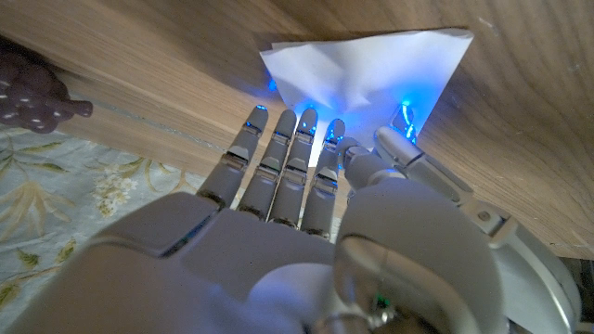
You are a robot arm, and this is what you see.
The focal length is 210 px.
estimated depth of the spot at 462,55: 11 centimetres
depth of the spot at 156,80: 19 centimetres
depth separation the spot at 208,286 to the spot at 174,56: 10 centimetres
